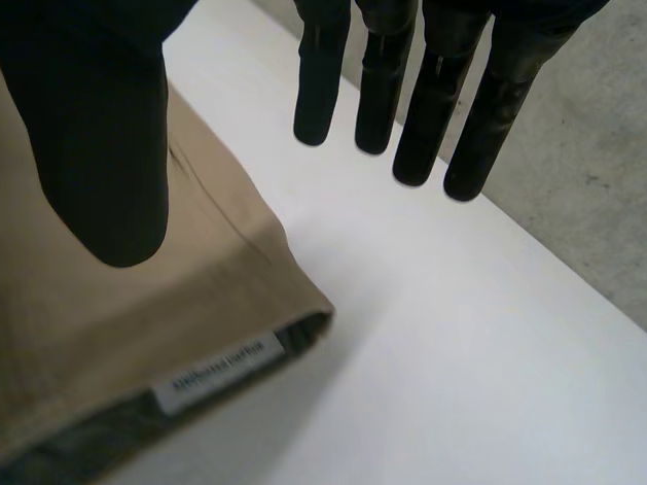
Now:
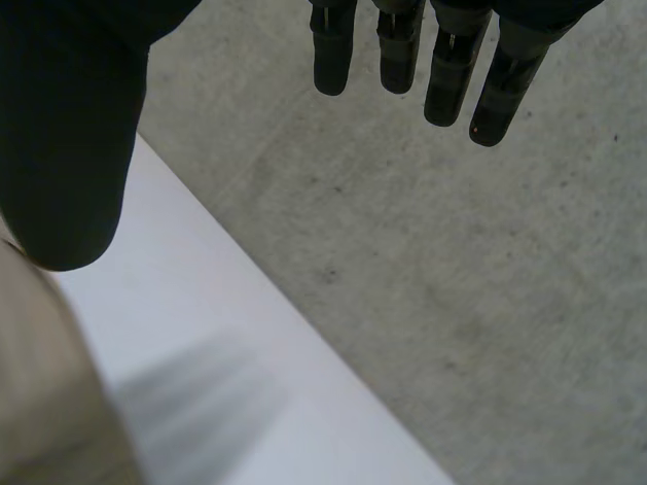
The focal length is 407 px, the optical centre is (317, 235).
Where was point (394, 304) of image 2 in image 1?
[528, 125]
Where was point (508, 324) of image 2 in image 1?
out of view
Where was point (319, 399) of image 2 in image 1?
[458, 216]
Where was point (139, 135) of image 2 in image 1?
[251, 2]
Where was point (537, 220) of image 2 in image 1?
out of view
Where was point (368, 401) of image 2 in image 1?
[504, 221]
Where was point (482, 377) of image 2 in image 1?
[630, 186]
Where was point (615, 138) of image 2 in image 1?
out of view
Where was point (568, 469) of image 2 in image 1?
out of view
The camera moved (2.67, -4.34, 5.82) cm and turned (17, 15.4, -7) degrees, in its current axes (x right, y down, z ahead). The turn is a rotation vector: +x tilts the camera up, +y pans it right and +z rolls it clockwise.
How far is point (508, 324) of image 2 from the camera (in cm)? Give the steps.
Match in image 1: out of view, so can't triangulate
Depth by eye ~ 51.5 cm
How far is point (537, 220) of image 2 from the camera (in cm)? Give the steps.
Match in image 1: out of view, so can't triangulate
Depth by eye ~ 50.3 cm
